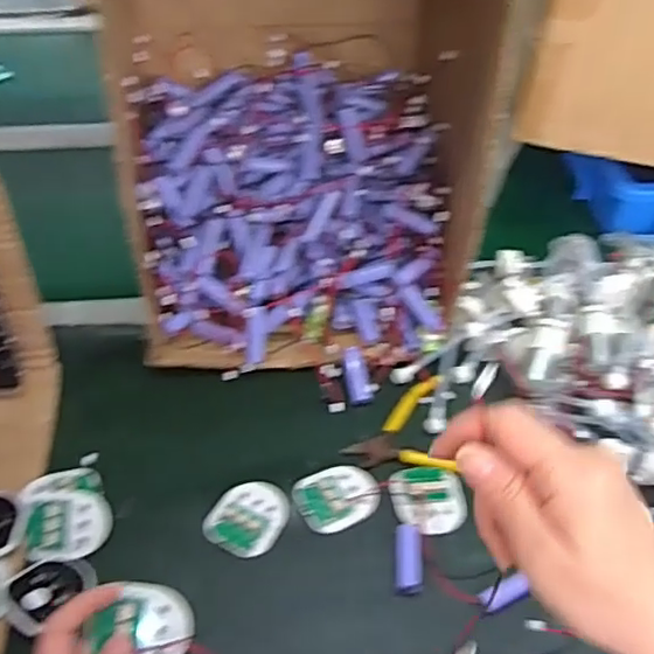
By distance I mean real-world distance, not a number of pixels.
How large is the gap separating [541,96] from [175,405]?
0.454m

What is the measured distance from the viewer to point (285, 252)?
2.090ft

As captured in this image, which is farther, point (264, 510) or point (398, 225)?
point (398, 225)

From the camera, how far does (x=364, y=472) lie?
1.812ft

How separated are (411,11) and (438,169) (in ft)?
0.530

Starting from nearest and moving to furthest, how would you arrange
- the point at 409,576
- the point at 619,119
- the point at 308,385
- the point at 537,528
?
the point at 537,528 < the point at 409,576 < the point at 308,385 < the point at 619,119

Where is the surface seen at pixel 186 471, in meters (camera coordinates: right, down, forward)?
(-0.114, 0.117, 0.546)

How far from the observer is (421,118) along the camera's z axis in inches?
26.64

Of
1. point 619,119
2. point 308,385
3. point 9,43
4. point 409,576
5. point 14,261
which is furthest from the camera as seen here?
point 9,43

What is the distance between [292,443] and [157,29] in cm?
42.1

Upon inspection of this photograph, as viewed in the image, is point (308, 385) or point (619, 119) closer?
point (308, 385)

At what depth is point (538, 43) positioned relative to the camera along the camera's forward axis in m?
0.670

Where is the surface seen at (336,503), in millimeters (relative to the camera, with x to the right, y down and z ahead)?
(7, 136, 523)

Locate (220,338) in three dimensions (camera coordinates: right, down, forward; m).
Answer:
(-0.095, 0.011, 0.610)

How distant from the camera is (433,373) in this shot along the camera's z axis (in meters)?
0.627

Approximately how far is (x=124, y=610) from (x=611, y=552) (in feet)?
0.886

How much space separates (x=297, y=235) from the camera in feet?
2.085

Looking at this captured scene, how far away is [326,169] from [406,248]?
0.105m

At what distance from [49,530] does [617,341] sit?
0.485 meters

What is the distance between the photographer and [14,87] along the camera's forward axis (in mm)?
1059

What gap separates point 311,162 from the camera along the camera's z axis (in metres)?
0.643

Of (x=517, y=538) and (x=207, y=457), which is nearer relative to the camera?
(x=517, y=538)

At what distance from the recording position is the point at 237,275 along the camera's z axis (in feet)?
2.049
